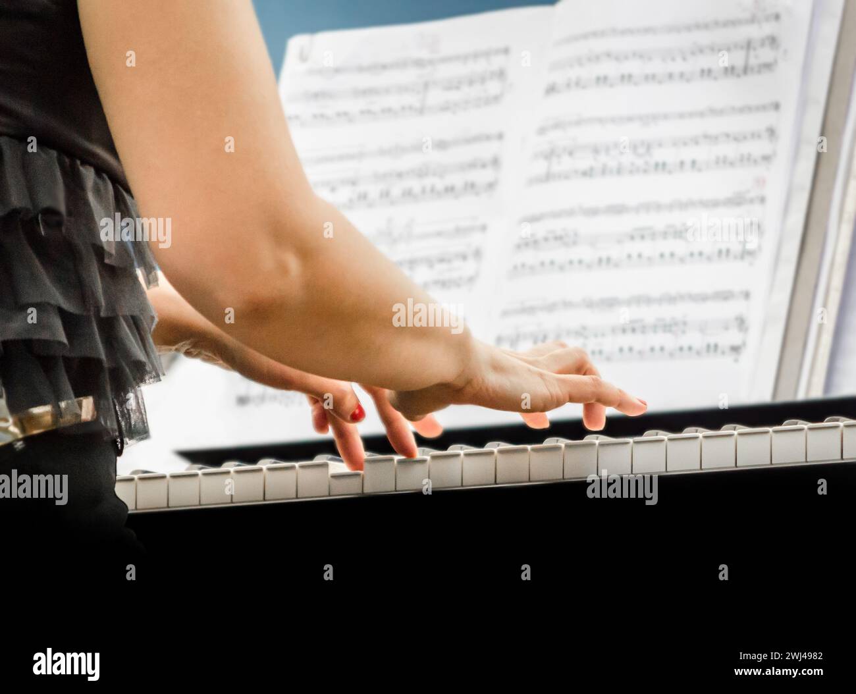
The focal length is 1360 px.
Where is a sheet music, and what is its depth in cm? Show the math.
Pixel: (419, 139)
Edge pixels: (396, 28), (475, 328)
Size in pixels = √((475 − 396)² + (328 − 28)²) = 310 px
Physical size ≈ 23.5 cm
Depth = focal length × physical size ÷ size in pixels = 1360 × 23.5 ÷ 310 = 103.1 cm
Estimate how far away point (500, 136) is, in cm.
101.0
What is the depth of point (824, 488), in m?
0.596
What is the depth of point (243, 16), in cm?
46.3
